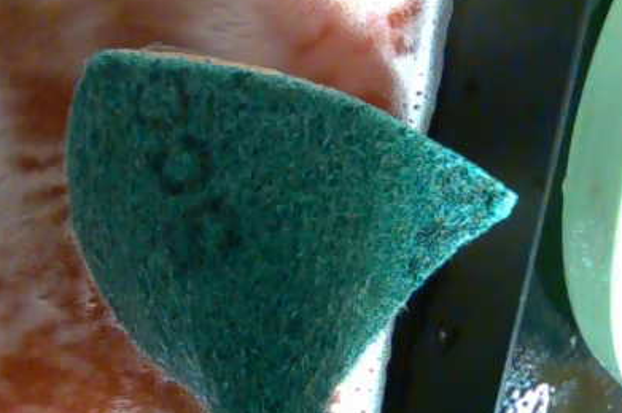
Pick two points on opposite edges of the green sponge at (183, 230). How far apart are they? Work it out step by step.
True size ~ 5.0 cm
Edges: (69, 152), (359, 352)
Size in pixels = sqrt((359 - 69)**2 + (352 - 152)**2) = 352 px
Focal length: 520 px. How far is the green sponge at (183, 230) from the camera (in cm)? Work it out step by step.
Depth = focal length * true size / size in pixels = 520 * 5.0 / 352 = 7.4 cm
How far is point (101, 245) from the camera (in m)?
0.075
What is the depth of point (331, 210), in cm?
6.9
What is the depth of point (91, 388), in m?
0.095
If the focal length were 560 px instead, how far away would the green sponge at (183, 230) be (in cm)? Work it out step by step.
Depth = focal length * true size / size in pixels = 560 * 5.0 / 352 = 8.0 cm
